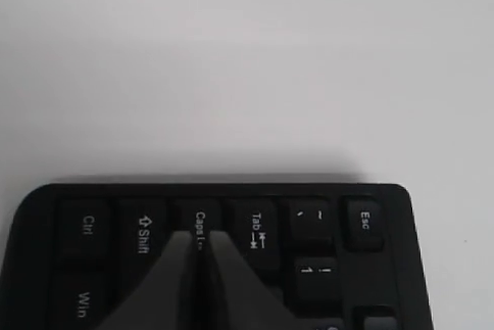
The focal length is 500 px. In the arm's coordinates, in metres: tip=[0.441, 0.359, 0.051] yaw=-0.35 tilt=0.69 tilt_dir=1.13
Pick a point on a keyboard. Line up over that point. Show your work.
Keyboard: at (331, 246)
Where the gripper would land: (179, 304)
Error right in the picture ≈ 0.049 m
Error up in the picture ≈ 0.020 m
Picture right, in the arm's axes = (cos(yaw), sin(yaw)) = (cos(-0.35), sin(-0.35)) = (0.939, -0.343)
Picture up, in the arm's axes = (-sin(yaw), cos(yaw)) = (0.343, 0.939)
Move = error right × picture right + error up × picture up = 0.049 × (0.939, -0.343) + 0.020 × (0.343, 0.939) = (0.053, 0.002) m
New position = tip + move = (0.441, 0.359) + (0.053, 0.002) = (0.494, 0.361) m
Distance to move = √(0.053² + 0.002²) = 0.053 m
Lined up to begin with (within 0.02 m)? 0.053 ≥ 0.02, so no
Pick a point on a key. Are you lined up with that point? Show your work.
Key: at (79, 294)
Where the gripper would land: (179, 304)
Error right in the picture ≈ -0.033 m
Error up in the picture ≈ 0.003 m
Picture right, in the arm's axes = (cos(yaw), sin(yaw)) = (cos(-0.35), sin(-0.35)) = (0.939, -0.343)
Picture up, in the arm's axes = (-sin(yaw), cos(yaw)) = (0.343, 0.939)
Move = error right × picture right + error up × picture up = -0.033 × (0.939, -0.343) + 0.003 × (0.343, 0.939) = (-0.030, 0.014) m
New position = tip + move = (0.441, 0.359) + (-0.030, 0.014) = (0.411, 0.373) m
Distance to move = √((-0.030)² + 0.014²) = 0.033 m
Lined up (within 0.02 m)? 0.033 ≥ 0.02, so no
